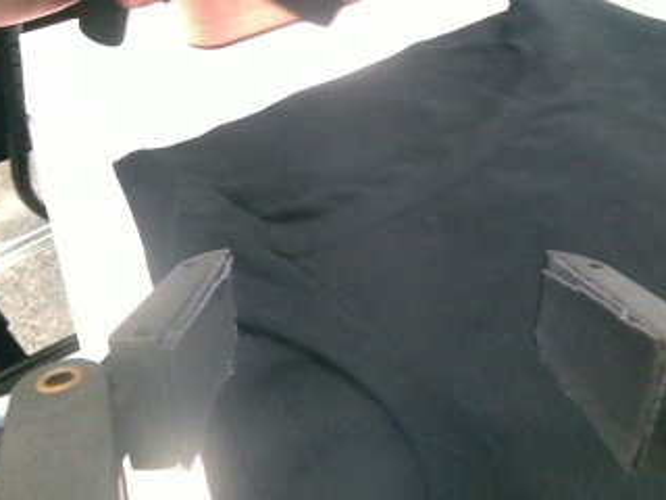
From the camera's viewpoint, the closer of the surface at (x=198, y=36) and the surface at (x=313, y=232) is the surface at (x=313, y=232).
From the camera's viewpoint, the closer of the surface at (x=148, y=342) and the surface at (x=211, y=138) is the surface at (x=148, y=342).
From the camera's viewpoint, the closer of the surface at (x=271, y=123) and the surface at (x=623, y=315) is the surface at (x=623, y=315).
